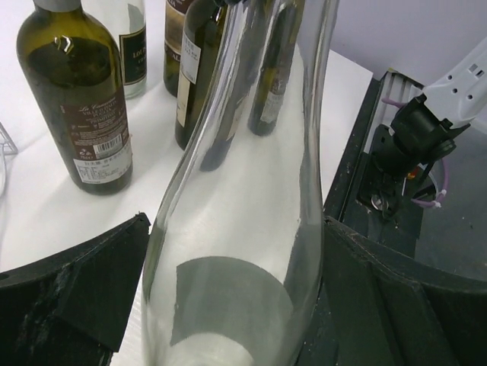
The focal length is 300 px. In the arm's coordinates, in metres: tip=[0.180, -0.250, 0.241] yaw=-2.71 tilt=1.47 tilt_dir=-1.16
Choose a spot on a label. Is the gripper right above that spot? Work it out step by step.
Label: at (132, 43)
Where the gripper would land: (192, 313)
Gap right in the picture ≈ -0.118 m
Gap up in the picture ≈ 0.302 m
Picture right, in the arm's axes = (cos(yaw), sin(yaw)) = (cos(-2.71), sin(-2.71)) = (-0.908, -0.418)
Picture up, in the arm's axes = (-sin(yaw), cos(yaw)) = (0.418, -0.908)
Move = gap right × picture right + gap up × picture up = -0.118 × (-0.908, -0.418) + 0.302 × (0.418, -0.908) = (0.233, -0.225) m
New position = tip + move = (0.180, -0.250) + (0.233, -0.225) = (0.413, -0.475) m
Distance to move = √(0.233² + (-0.225)²) = 0.324 m
Lined up (within 0.02 m)? 0.324 ≥ 0.02, so no
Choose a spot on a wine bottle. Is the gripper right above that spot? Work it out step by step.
Wine bottle: at (122, 17)
Where the gripper would land: (192, 313)
Gap right in the picture ≈ -0.127 m
Gap up in the picture ≈ 0.300 m
Picture right, in the arm's axes = (cos(yaw), sin(yaw)) = (cos(-2.71), sin(-2.71)) = (-0.908, -0.418)
Picture up, in the arm's axes = (-sin(yaw), cos(yaw)) = (0.418, -0.908)
Move = gap right × picture right + gap up × picture up = -0.127 × (-0.908, -0.418) + 0.300 × (0.418, -0.908) = (0.241, -0.219) m
New position = tip + move = (0.180, -0.250) + (0.241, -0.219) = (0.421, -0.469) m
Distance to move = √(0.241² + (-0.219)²) = 0.326 m
Lined up (within 0.02 m)? 0.326 ≥ 0.02, so no
